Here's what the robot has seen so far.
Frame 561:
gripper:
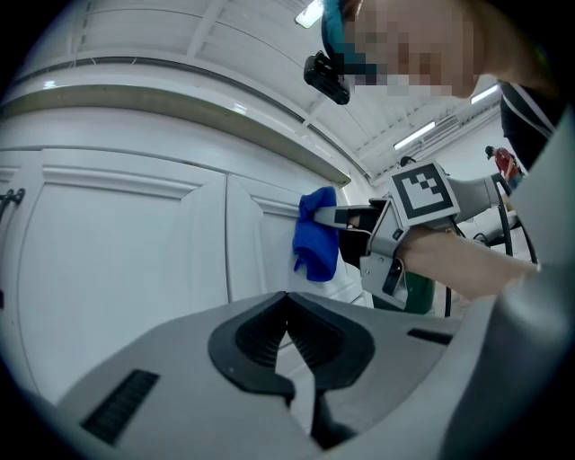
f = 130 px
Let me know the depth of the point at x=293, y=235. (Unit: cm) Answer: About 21.6 centimeters.
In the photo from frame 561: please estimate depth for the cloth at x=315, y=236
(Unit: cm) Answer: The depth is 19.6 centimeters.
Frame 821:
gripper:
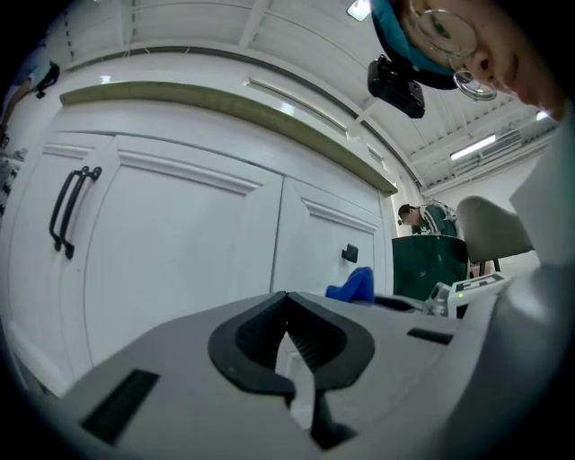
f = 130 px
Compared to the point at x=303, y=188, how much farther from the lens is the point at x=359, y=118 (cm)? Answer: That's about 144.7 centimeters.
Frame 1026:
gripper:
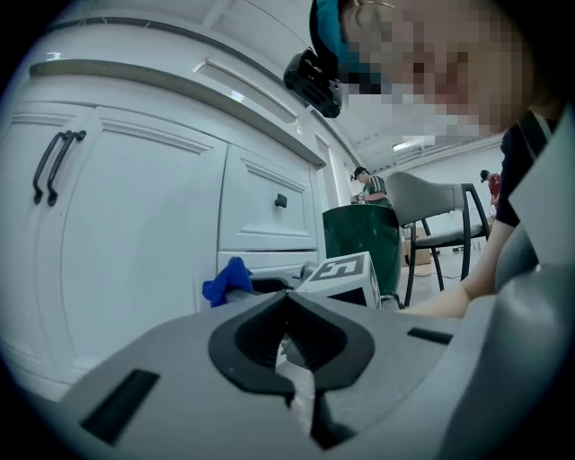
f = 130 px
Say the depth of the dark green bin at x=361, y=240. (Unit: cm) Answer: Close to 80.0 centimeters.
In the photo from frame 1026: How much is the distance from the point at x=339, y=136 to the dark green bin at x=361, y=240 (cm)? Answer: Approximately 277.3 centimeters.
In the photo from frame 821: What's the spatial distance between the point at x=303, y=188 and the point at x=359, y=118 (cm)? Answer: Estimated: 251.4 centimeters.
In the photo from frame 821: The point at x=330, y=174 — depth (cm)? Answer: Depth: 26.8 centimeters.
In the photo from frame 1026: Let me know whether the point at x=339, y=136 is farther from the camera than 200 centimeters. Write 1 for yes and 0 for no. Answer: 1
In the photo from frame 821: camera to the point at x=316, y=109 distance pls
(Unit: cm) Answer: The depth is 155.6 centimeters.
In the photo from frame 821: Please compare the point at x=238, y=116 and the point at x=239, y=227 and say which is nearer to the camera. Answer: Pretty sure it's the point at x=239, y=227.
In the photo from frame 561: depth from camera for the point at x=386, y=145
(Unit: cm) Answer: I'd say 243.7 centimeters.
